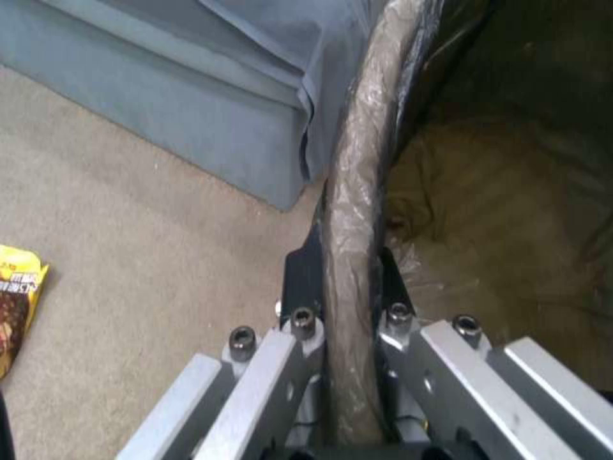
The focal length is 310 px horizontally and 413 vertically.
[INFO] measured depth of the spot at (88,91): 65.7 cm
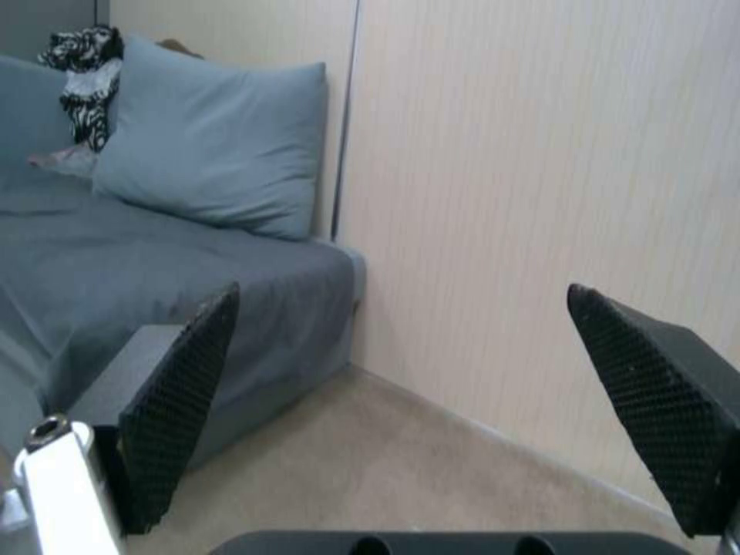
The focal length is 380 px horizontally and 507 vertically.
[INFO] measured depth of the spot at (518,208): 96.0 cm
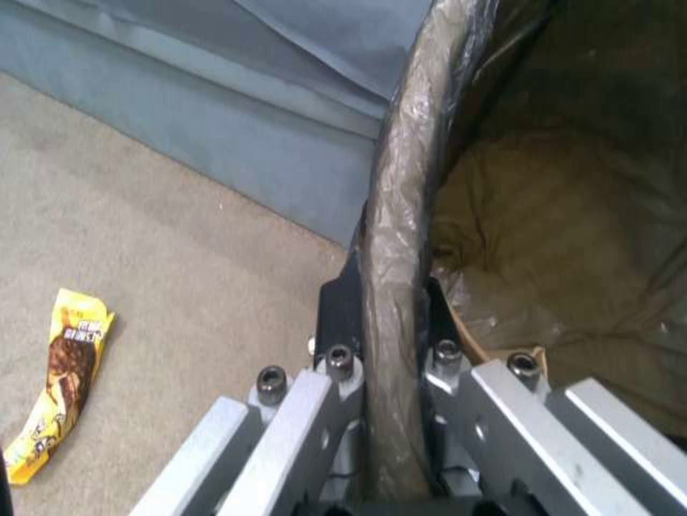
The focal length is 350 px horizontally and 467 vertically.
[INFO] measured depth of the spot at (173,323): 52.5 cm
